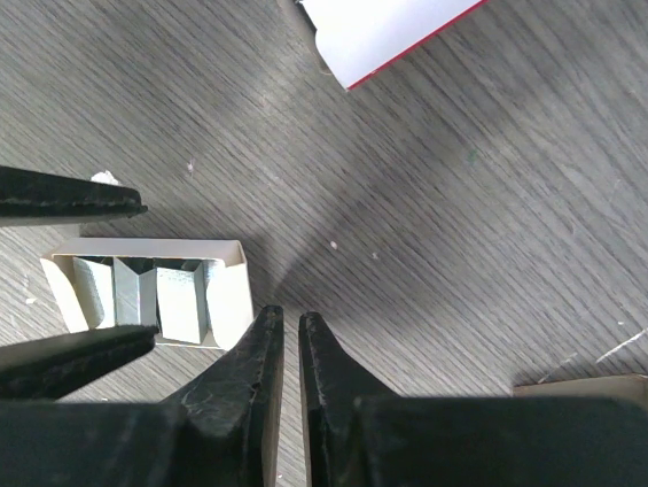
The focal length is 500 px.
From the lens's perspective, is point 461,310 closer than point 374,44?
No

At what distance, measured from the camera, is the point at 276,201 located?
13.5 centimetres

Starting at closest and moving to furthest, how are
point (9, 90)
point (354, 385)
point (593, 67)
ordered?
point (354, 385) → point (593, 67) → point (9, 90)

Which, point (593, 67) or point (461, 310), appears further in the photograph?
point (461, 310)

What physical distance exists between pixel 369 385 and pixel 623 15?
0.292ft

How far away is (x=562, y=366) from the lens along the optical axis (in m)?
0.15

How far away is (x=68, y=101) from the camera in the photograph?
0.13m

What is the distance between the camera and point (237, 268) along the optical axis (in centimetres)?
13.4

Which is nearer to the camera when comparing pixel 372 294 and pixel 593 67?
pixel 593 67

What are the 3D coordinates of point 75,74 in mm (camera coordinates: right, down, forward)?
(-64, -44, 126)

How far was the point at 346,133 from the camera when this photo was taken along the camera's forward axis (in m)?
0.12

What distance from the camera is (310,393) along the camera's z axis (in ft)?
0.29

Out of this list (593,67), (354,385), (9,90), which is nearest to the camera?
(354,385)

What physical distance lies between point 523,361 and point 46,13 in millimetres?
159

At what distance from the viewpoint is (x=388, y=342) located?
15.3cm

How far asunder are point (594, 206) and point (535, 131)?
2.5 cm

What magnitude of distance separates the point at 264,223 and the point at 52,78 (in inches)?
2.65

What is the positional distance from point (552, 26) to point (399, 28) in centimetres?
3.5

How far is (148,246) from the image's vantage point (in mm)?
142

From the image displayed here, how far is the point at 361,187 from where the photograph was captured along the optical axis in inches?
5.10

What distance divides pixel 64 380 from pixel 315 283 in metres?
0.07

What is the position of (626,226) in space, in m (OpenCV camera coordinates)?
(0.074, -0.004, 0.124)

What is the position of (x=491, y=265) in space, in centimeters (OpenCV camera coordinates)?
(4.5, 0.6, 13.5)
